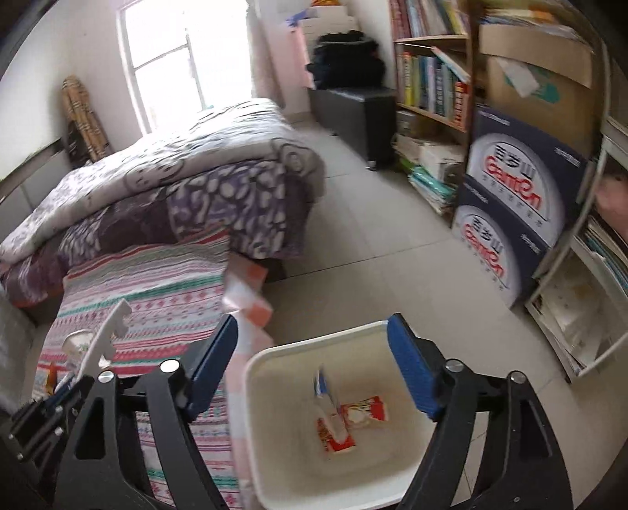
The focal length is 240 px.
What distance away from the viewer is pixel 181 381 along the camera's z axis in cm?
6.6

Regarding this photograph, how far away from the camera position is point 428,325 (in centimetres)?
55.2

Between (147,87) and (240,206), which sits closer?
(240,206)

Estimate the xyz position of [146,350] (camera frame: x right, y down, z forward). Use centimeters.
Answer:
(-26.4, 14.8, 29.4)

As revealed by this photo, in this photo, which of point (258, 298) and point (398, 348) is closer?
point (398, 348)

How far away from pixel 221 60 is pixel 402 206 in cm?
227.2

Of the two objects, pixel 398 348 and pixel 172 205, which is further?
pixel 172 205

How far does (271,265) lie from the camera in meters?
0.673

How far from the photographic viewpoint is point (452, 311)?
0.567m

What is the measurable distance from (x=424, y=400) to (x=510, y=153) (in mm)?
643

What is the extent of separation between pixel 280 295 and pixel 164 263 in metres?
0.342

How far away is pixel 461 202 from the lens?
0.666 m

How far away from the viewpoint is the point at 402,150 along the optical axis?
38.26 inches

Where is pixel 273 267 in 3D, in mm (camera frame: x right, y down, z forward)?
(-116, 33, 682)

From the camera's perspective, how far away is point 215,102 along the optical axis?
1.971 meters

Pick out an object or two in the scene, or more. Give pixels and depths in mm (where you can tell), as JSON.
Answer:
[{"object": "white bin", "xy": [271, 392], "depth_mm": 307}, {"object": "blue-and-white box", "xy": [323, 386]}]

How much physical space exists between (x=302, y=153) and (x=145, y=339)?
549mm

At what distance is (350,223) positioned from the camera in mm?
879
